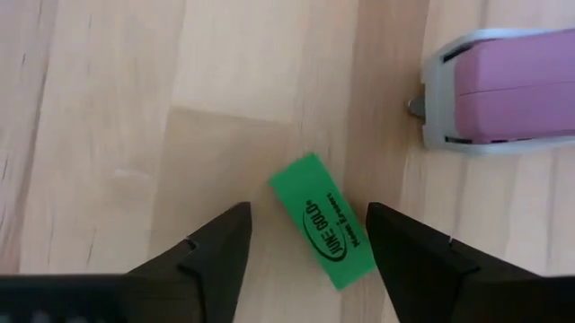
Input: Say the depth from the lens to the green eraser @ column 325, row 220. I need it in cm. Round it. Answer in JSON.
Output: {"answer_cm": 10}
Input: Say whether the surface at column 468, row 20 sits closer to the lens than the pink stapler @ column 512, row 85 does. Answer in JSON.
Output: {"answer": false}
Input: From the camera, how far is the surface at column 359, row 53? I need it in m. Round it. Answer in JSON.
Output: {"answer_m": 0.11}
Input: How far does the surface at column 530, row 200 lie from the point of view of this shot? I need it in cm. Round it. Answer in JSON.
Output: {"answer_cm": 12}
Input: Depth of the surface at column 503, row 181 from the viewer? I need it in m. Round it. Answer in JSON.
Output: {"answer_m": 0.11}
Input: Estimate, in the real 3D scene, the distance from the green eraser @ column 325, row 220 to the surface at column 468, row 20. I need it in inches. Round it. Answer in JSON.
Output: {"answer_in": 4}
